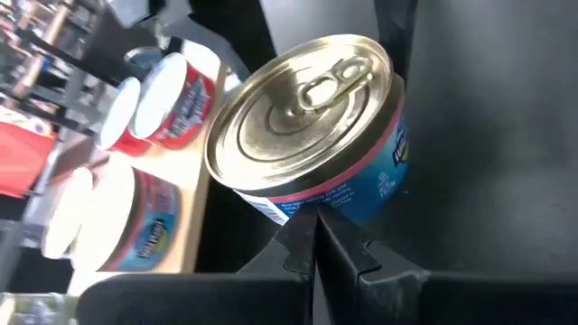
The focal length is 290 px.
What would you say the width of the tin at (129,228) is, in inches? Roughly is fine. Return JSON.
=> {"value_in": 3}
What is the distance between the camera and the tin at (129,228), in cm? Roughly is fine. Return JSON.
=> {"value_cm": 20}
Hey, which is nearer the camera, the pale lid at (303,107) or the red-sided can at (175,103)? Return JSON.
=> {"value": "pale lid"}
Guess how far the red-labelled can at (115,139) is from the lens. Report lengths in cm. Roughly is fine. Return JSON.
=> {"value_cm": 29}
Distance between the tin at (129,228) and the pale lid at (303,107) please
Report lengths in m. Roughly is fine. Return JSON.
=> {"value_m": 0.16}
